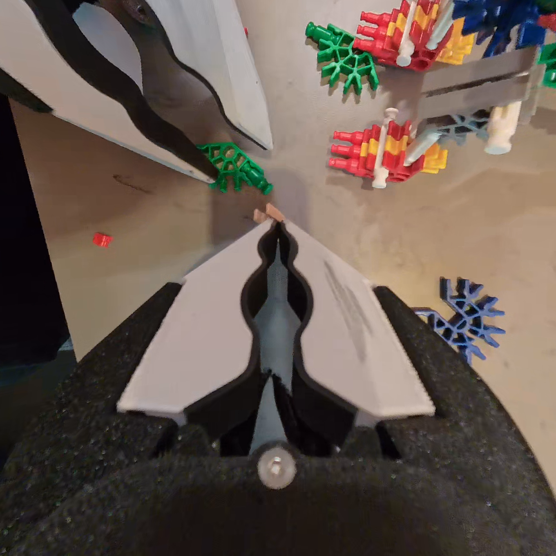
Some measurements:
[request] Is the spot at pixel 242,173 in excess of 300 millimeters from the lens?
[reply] no
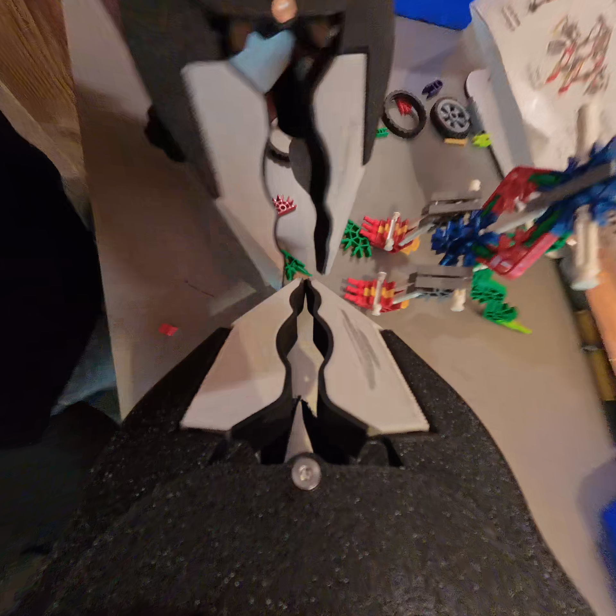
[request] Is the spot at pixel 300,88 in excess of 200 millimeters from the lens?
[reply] no
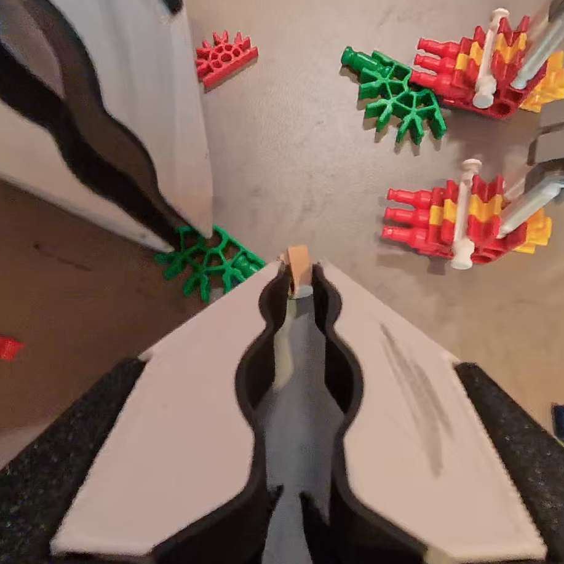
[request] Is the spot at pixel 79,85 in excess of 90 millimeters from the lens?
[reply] yes
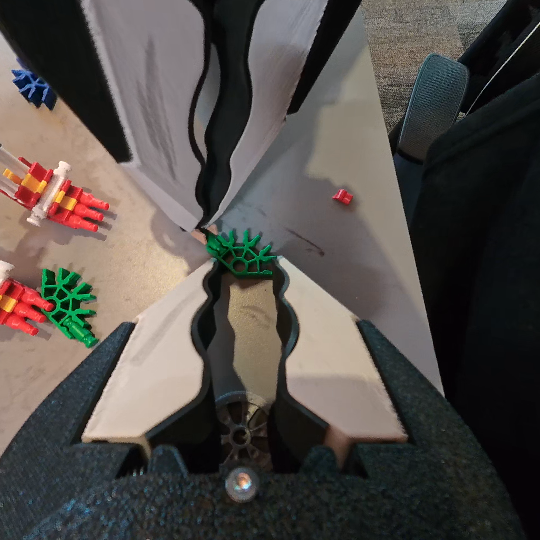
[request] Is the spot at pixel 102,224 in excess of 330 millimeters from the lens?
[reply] no
